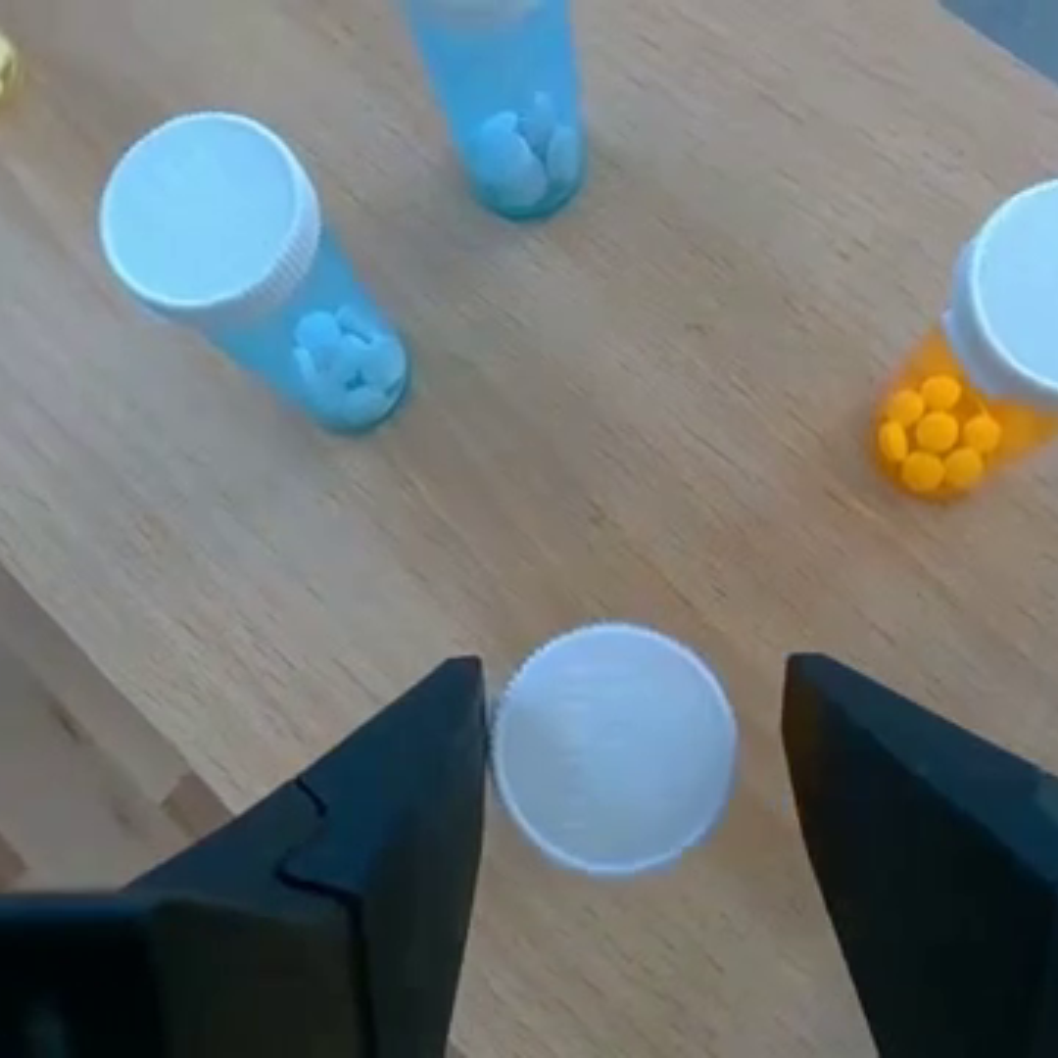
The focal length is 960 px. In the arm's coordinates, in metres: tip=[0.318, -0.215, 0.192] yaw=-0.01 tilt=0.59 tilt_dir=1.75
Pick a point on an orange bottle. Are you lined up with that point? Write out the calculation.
Orange bottle: pixel (1044, 336)
Where the gripper would land: (653, 692)
Offset right in the image ≈ 0.042 m
Offset up in the image ≈ 0.036 m
Image right, in the arm's axes = (cos(yaw), sin(yaw)) = (cos(-0.01), sin(-0.01)) = (1.000, -0.010)
Image up, in the arm's axes = (-sin(yaw), cos(yaw)) = (0.010, 1.000)
Move = offset right × image right + offset up × image up = 0.042 × (1.000, -0.010) + 0.036 × (0.010, 1.000) = (0.042, 0.036) m
New position = tip + move = (0.318, -0.215) + (0.042, 0.036) = (0.360, -0.179) m
Length of the move = √(0.042² + 0.036²) = 0.055 m
Lined up (within 0.02 m)? 0.055 ≥ 0.02, so no
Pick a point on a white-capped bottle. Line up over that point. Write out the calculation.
White-capped bottle: pixel (612, 747)
Where the gripper would land: (653, 692)
Offset right in the image ≈ -0.005 m
Offset up in the image ≈ -0.006 m
Image right, in the arm's axes = (cos(yaw), sin(yaw)) = (cos(-0.01), sin(-0.01)) = (1.000, -0.010)
Image up, in the arm's axes = (-sin(yaw), cos(yaw)) = (0.010, 1.000)
Move = offset right × image right + offset up × image up = -0.005 × (1.000, -0.010) + (-0.006) × (0.010, 1.000) = (-0.005, -0.006) m
New position = tip + move = (0.318, -0.215) + (-0.005, -0.006) = (0.313, -0.221) m
Length of the move = √((-0.005)² + (-0.006)²) = 0.008 m
Lined up before the move (within 0.02 m)? 0.008 < 0.02, so yes
